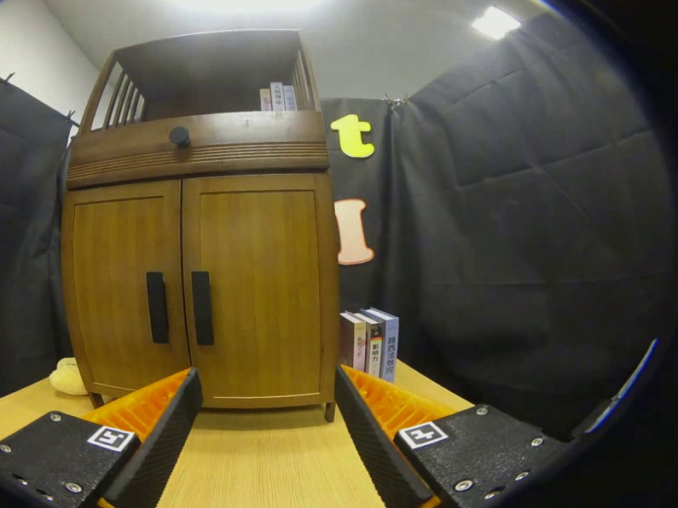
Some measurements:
How far away does the point at (373, 251) sit from the point where this was shot? [meters]
The point at (373, 251) sits about 1.25 metres away.

Compute the depth of the point at (468, 287) in camera coordinates. [meters]
Roughly 0.83 metres.

i need the depth for the point at (331, 62)
[meters]
I'd say 1.26 metres.

Along the viewing direction, how far away is the point at (422, 106)? [meters]
It's 1.01 metres away.

Let me know whether the point at (391, 158) is farther from the camera than 0.52 metres.
Yes.

Estimate how far from the lens the point at (417, 104) is. [meters]
Looks like 1.04 metres.

What's the as-the-crow-flies distance from the point at (468, 287) to the point at (343, 191)? [meters]
Close to 0.72 metres.

Distance of the point at (343, 191) from the lens? [meters]
1.23 metres, roughly.

